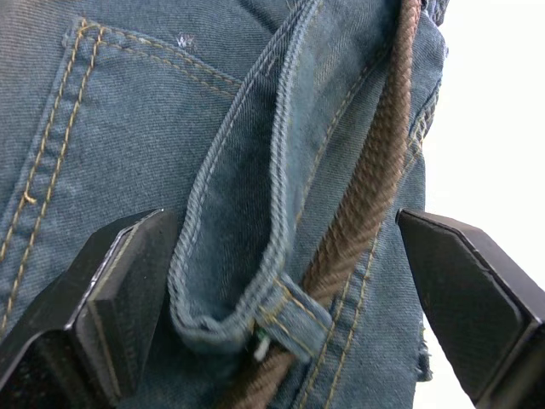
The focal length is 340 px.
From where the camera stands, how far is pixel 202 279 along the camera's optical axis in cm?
9.0

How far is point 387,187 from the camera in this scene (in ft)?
0.322

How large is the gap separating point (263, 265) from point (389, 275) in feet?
0.182

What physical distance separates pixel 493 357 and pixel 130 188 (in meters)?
0.095

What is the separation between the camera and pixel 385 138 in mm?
103

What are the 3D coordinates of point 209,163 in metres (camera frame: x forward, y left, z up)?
(0.096, 0.018, 0.012)

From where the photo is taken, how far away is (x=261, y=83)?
10.5cm

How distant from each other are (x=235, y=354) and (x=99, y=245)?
0.139 feet

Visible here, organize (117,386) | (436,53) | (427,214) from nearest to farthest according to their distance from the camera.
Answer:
(117,386) → (427,214) → (436,53)

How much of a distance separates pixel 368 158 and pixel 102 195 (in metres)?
0.078

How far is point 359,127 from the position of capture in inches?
5.02

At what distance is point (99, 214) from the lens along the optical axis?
0.296ft

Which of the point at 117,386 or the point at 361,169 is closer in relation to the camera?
the point at 117,386

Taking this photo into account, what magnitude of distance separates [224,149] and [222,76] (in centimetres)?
3.5

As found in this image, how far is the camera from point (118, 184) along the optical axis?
0.095m

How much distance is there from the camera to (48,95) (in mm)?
95

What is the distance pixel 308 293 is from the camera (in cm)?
9.0

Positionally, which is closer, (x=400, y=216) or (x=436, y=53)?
(x=400, y=216)

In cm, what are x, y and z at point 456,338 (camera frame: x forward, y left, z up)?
(7.5, -4.2, -3.0)

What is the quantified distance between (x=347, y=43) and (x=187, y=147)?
2.56 inches

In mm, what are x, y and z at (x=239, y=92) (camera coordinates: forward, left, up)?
(104, 10, 34)

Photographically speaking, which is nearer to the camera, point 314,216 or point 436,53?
point 314,216

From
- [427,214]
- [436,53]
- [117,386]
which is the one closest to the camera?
[117,386]
